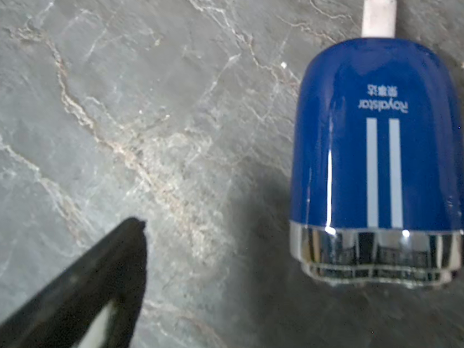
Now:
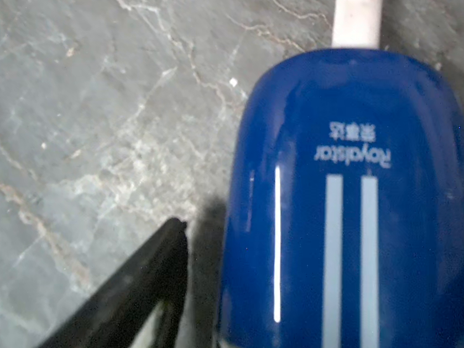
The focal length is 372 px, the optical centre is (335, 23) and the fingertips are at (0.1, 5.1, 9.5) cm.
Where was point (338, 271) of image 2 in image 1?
[375, 176]
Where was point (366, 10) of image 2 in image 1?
[386, 12]
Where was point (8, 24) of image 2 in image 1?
[106, 21]
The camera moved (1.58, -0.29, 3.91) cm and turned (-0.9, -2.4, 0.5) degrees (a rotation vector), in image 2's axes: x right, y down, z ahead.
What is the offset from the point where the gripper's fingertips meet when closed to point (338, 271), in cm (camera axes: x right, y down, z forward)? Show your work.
In image 1: (375, 176)
Lens distortion: small
Without the rotation = (375, 176) rotated by (0.9, 2.4, -0.5) degrees = (392, 170)
Shift in y = 170 − 271 = -101 px
Pixels from centre = 170 − 23 = 147 px
Depth = (focal length × move down − pixels from centre × move ahead) / shift = (372 × (-0.29) − 147 × 3.91) / (-101) = (-107.88 − 574.77) / (-101) = -682.65 / (-101) = 6.8 cm
Right of the camera ≈ 0.0 cm
Down from the camera ≈ 4.2 cm
Offset = (right, down, depth) − fingertips = (0.0, 4.2, 6.8) − (0.1, 5.1, 9.5) = (-0.1, -0.9, -2.7) cm
If I closed now, would that point be between the fingertips? no
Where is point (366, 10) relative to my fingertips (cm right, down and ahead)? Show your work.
In image 1: (386, 12)
Lens distortion: small
Without the rotation = (386, 12) rotated by (0.9, 2.4, -0.5) degrees = (402, 6)
Shift in x = 402 − 366 = 36 px
Pixels from centre = 402 − 335 = 67 px
Depth = (focal length × move right − pixels from centre × move ahead) / shift = (372 × 1.58 − 67 × 3.91) / 36 = (587.76 − 261.97) / 36 = 325.79 / 36 = 9.0 cm
Right of the camera = (x − centre x) × depth / focal length = (366 − 335) × 9.0 / 372 = 0.8 cm
Down from the camera = (y − centre y) × depth / focal length = (10 − 23) × 9.0 / 372 = -0.3 cm
Offset = (right, down, depth) − fingertips = (0.8, -0.3, 9.0) − (0.1, 5.1, 9.5) = (0.7, -5.4, -0.5) cm
If I closed now, would that point be between the fingertips? no
